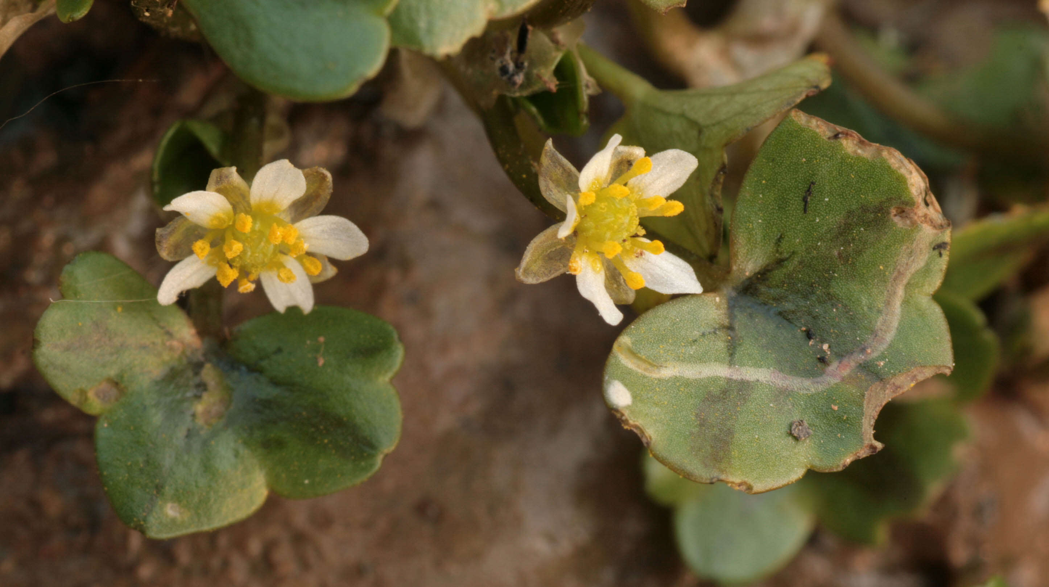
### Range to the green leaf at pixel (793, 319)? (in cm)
4.1 centimeters

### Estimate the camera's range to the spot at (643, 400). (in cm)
3.8 centimeters

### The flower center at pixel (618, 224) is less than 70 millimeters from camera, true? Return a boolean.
True

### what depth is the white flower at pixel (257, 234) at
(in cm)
3.9 centimeters

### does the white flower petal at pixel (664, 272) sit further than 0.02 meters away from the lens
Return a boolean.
True

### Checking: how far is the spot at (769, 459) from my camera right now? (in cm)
3.9 centimeters

